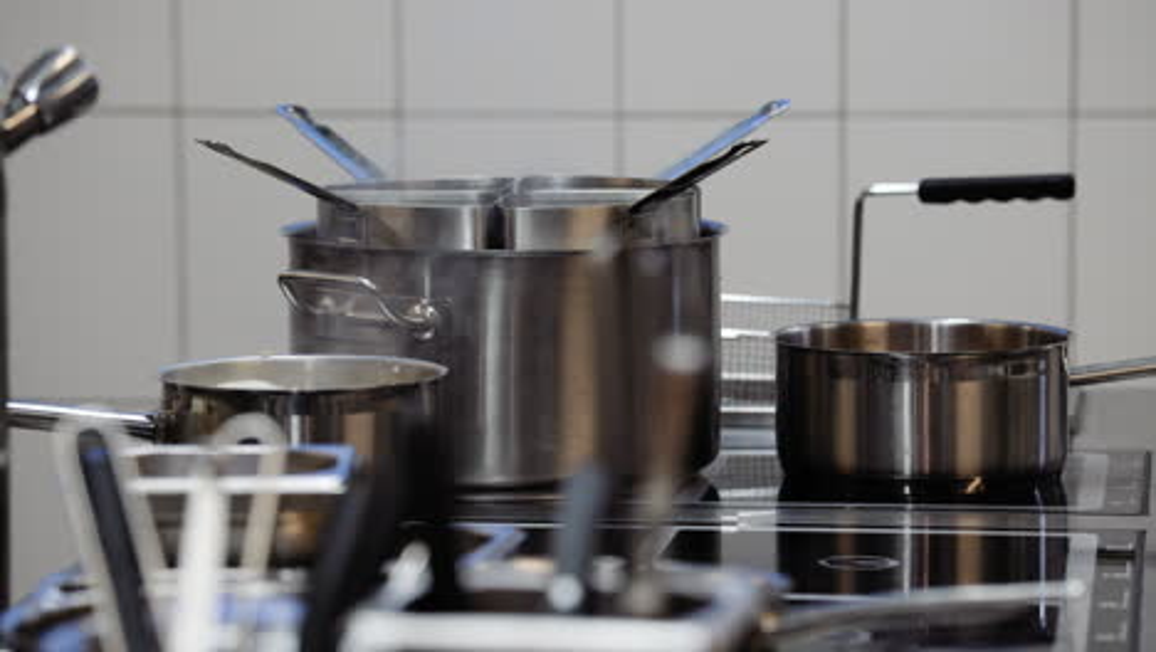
From this vantage point, how far off is the small saucepan at (x=280, y=396)? Round it. Tell me briefly.
Maybe 180 cm.
What depth would a depth sensor at the camera report for the point at (x=344, y=537)? Round it. Answer in a sentence.
It's 127 cm away.
How far back is the black plastic handle at (x=996, y=188) relative to the metal pot handle at (x=347, y=302), as seen by the camera? Round it. Tell me briefly.
36 cm more distance.
Distance from the black plastic handle at (x=996, y=188) to the metal pot handle at (x=347, y=302)? Round it. Tell me briefly.
Estimated: 65 cm.
how much further is the large stock pot at (x=512, y=339) than the point at (x=104, y=500) from the cam
Round it. Answer in a sentence.
It's 66 cm farther away.
